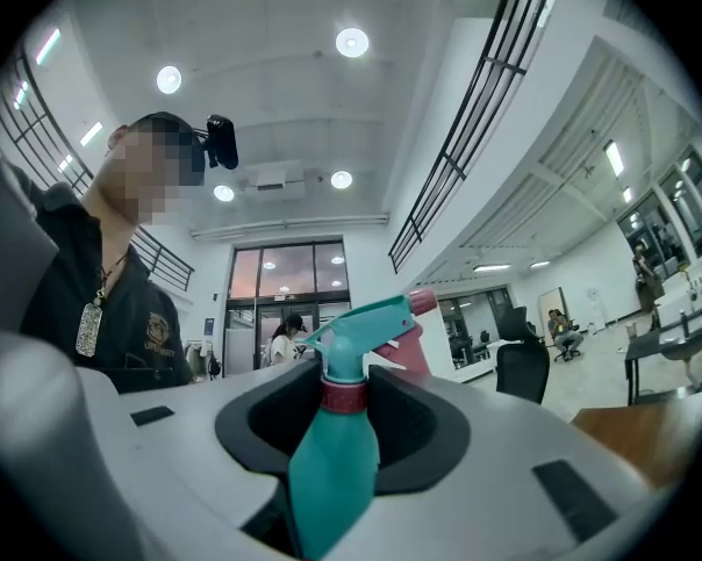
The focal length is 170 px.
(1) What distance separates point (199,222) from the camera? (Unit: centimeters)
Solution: 404cm
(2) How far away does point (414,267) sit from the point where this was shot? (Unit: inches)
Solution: 132in
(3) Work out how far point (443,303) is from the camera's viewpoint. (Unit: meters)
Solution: 4.62m
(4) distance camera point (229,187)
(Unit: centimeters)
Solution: 335cm
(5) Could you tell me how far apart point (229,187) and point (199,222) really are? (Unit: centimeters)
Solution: 182cm
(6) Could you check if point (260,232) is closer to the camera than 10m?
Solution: Yes
